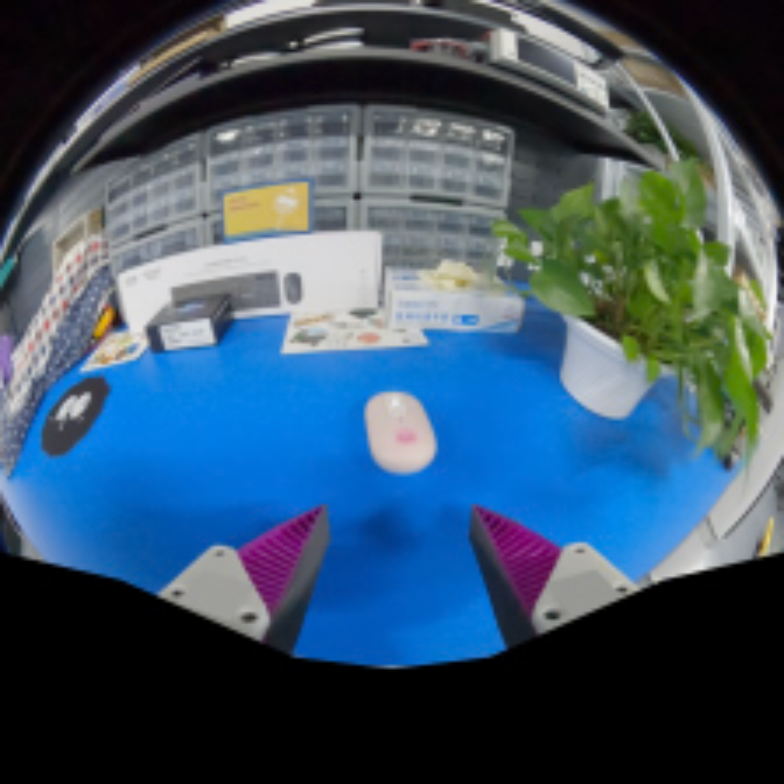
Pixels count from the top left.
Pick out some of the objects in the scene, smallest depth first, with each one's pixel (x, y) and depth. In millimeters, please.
- pink computer mouse: [400, 439]; 253 mm
- yellow card: [278, 208]; 391 mm
- small black box: [204, 320]; 393 mm
- clear plastic drawer cabinet: [407, 152]; 411 mm
- blue white glove box: [411, 302]; 447 mm
- clear plastic drawer cabinet: [341, 211]; 467 mm
- sticker sheet: [362, 327]; 476 mm
- clear plastic drawer cabinet: [418, 236]; 518 mm

